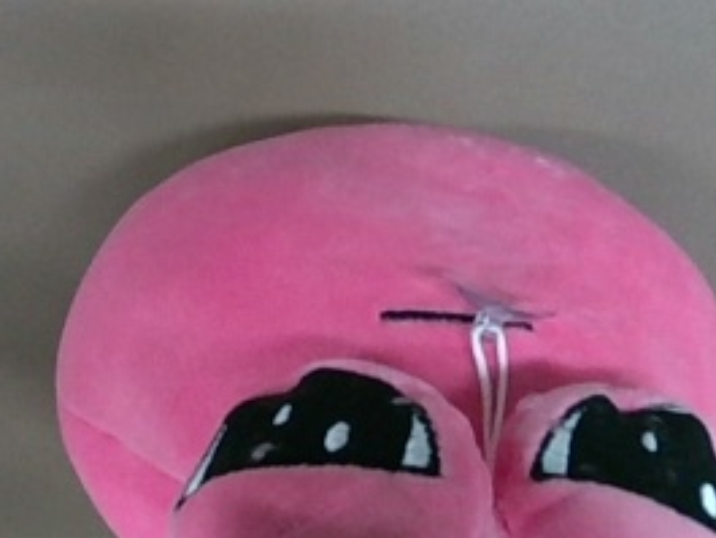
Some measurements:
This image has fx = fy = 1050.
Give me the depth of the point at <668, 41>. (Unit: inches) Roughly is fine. 13 in
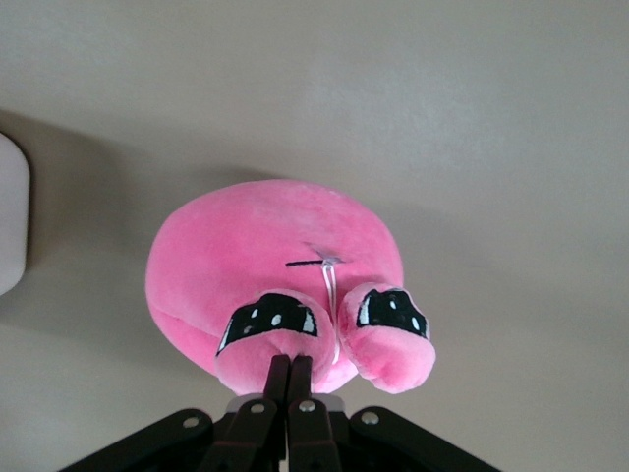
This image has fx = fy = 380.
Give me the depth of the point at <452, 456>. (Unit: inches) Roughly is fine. 4 in
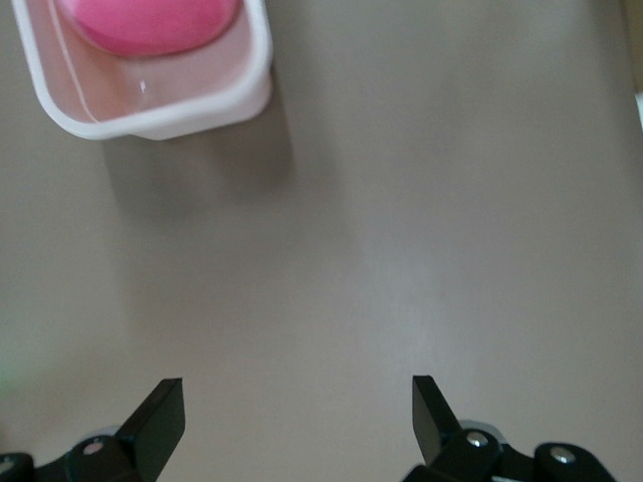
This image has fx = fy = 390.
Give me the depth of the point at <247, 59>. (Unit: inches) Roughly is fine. 20 in
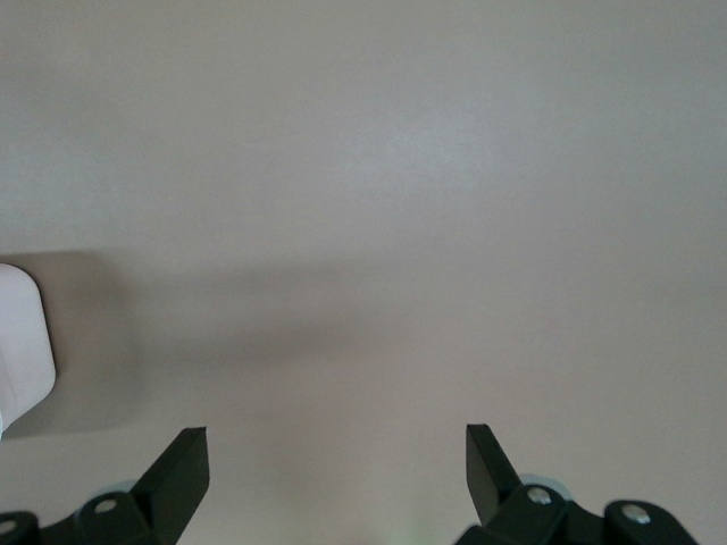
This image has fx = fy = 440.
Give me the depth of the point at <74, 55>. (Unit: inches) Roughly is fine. 21 in
